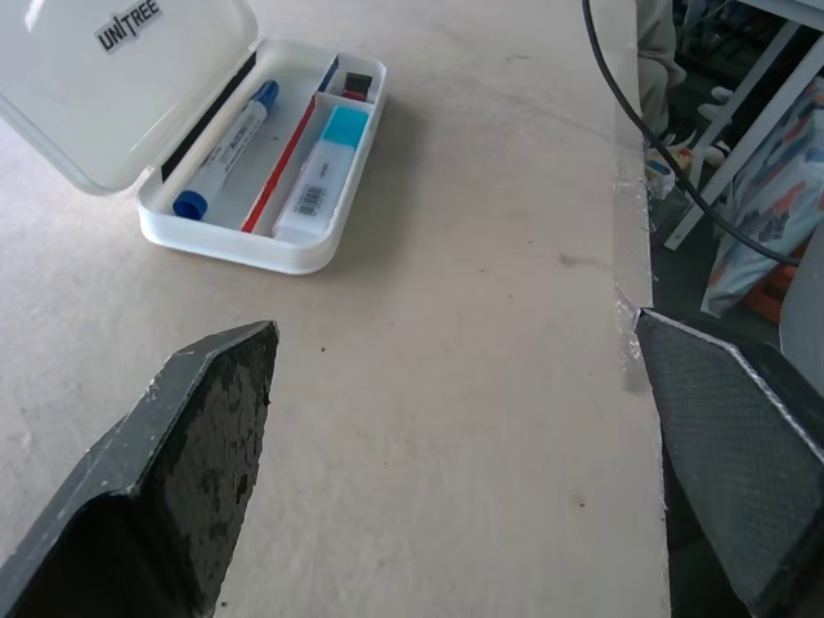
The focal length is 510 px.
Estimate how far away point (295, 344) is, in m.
0.199
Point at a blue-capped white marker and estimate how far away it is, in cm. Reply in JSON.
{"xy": [204, 187], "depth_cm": 24.4}
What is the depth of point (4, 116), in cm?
18.1
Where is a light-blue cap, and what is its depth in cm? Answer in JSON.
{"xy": [344, 129], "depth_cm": 27.8}
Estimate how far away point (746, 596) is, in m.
0.068
